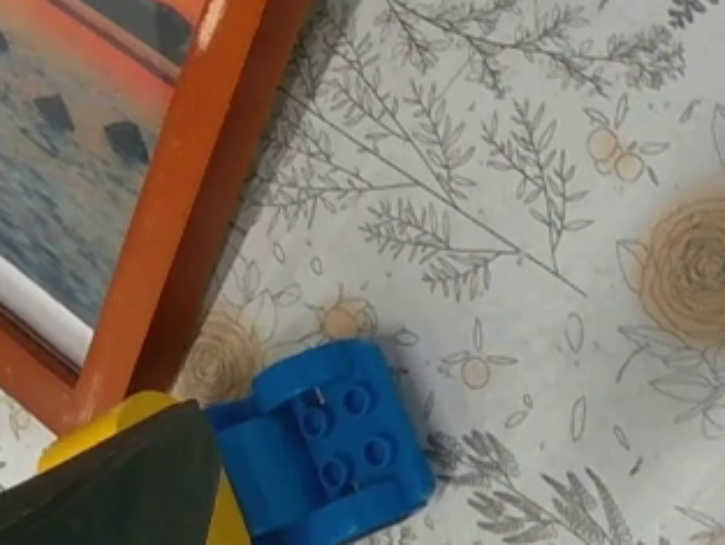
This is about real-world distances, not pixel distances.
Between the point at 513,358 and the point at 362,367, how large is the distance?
45 mm

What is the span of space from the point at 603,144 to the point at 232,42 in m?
0.11

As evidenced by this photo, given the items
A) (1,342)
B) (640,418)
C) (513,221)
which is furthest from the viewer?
(1,342)

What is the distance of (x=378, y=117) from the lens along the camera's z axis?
32.0 cm

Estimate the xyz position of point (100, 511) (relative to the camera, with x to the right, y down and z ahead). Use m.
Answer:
(-0.028, 0.026, 0.112)

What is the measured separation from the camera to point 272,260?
0.34 m

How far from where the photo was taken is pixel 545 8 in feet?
0.96

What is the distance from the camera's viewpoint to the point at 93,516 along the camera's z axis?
111mm

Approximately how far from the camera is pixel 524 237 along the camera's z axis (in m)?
0.29

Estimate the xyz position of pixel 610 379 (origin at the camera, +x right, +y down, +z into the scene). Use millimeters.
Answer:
(71, 30, 278)

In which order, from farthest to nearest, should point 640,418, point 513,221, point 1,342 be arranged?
1. point 1,342
2. point 513,221
3. point 640,418

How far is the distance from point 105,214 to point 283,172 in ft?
0.21

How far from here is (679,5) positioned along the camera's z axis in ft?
0.89

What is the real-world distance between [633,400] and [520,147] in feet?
0.27

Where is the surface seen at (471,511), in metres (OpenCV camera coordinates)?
(0.034, 0.072, 0.299)

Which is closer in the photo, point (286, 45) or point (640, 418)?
point (640, 418)

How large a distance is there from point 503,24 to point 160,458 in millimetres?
206

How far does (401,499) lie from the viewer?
0.29m

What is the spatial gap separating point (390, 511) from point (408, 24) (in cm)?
14.9

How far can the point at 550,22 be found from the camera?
11.48 inches

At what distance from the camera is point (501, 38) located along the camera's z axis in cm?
29.9

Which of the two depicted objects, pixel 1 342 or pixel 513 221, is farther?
pixel 1 342
